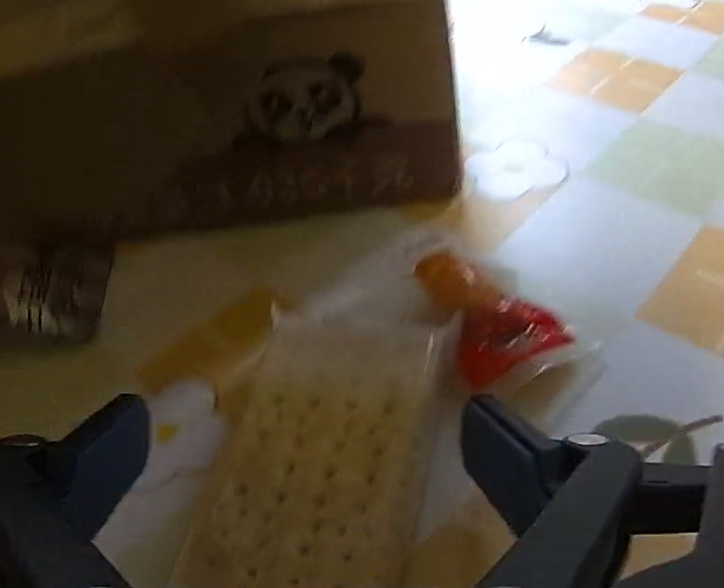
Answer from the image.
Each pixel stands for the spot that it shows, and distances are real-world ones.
A straight line from pixel column 549, row 361 to pixel column 607, row 151 would be 11.3 cm long.
The distance from the camera to pixel column 247, row 345 is 21.9 cm.
The depth of pixel column 209, row 55 is 20.8 cm.
Straight-line distance, pixel column 225, row 394 to pixel column 209, row 55: 10.7 cm.
From where the picture was taken, pixel column 607, row 151 is about 26.2 cm away.
As the crow flies, pixel column 503, row 537 to pixel column 134, row 140 is 17.6 cm.
For pixel column 503, row 537 versus pixel column 134, row 140, the deeper object is pixel column 134, row 140.
The range from the camera to pixel column 549, row 361 is 19.1 cm.
